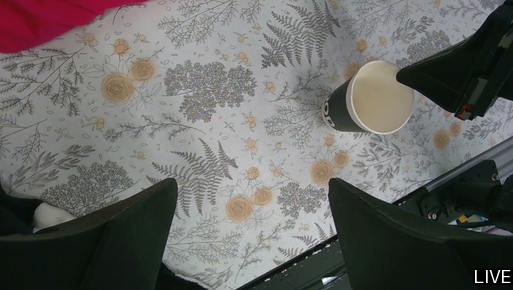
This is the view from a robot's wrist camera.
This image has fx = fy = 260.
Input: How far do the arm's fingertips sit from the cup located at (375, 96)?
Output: 25.9 cm
